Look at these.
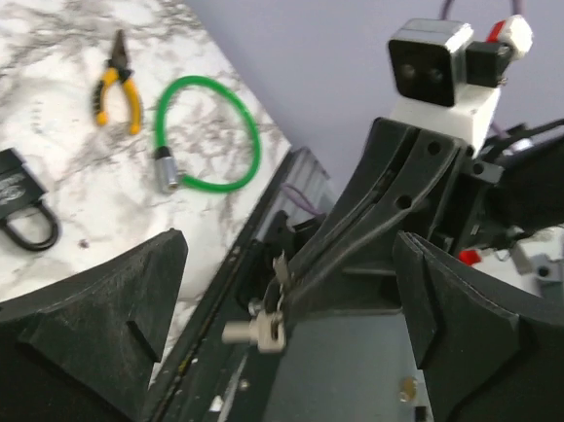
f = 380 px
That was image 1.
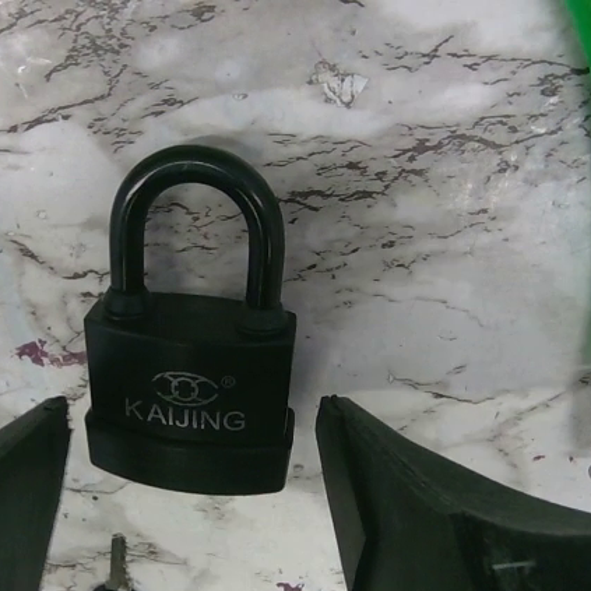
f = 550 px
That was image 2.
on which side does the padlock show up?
left
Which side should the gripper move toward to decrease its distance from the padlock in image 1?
left
